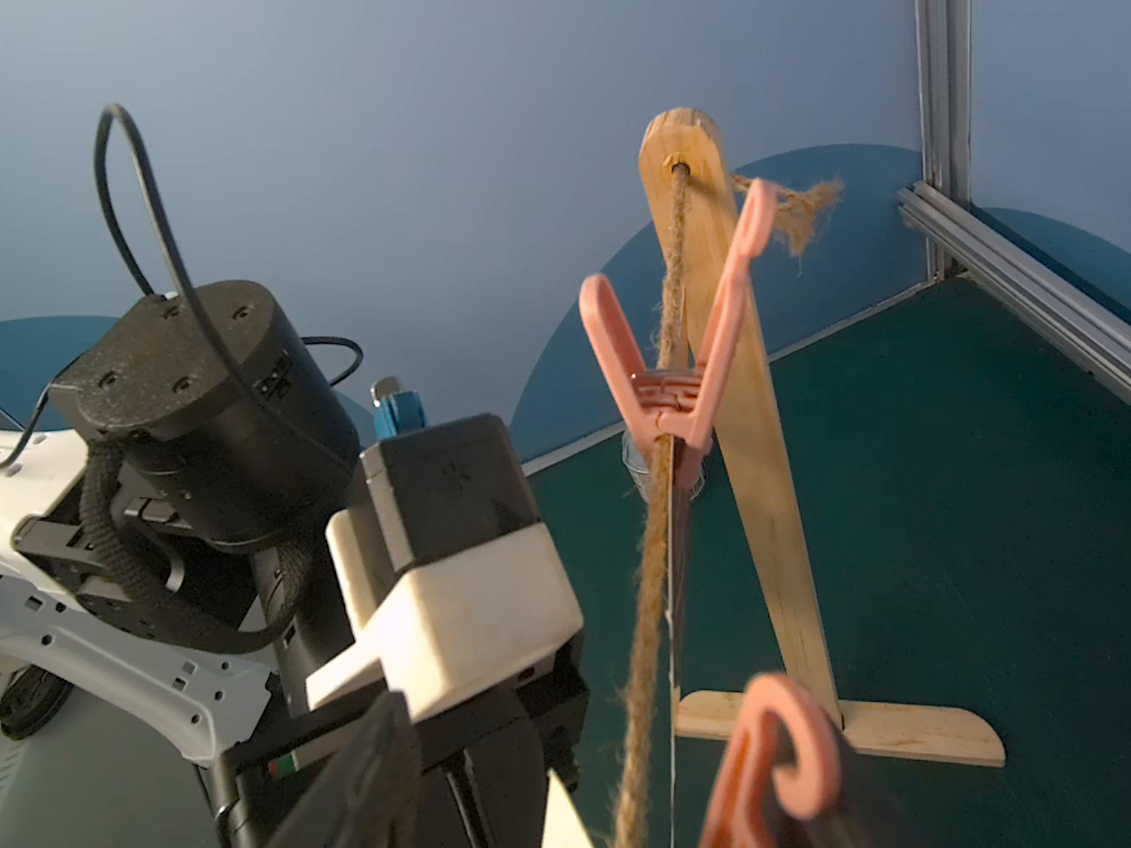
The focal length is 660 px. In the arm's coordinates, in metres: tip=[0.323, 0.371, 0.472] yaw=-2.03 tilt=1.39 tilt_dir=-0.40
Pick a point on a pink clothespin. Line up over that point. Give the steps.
Pink clothespin: pixel (744, 840)
Where the gripper would land: below the image
Gap right in the image ≈ 0.022 m
Gap up in the image ≈ -0.015 m (measured parallel to the ground, though from here the point appears above the landing spot)
Image right, in the arm's axes = (cos(yaw), sin(yaw)) = (cos(-2.03), sin(-2.03)) = (-0.443, -0.896)
Image up, in the arm's axes = (-sin(yaw), cos(yaw)) = (0.896, -0.443)
Move = gap right * image right + gap up * image up = 0.022 * (-0.443, -0.896) + (-0.015) * (0.896, -0.443) = (-0.023, -0.013) m
Target = tip + move = (0.323, 0.371) + (-0.023, -0.013) = (0.300, 0.358) m
Length of the move = sqrt((-0.023)^2 + (-0.013)^2) = 0.026 m
Already lined up (within 0.02 m)? 0.026 >= 0.02, so no
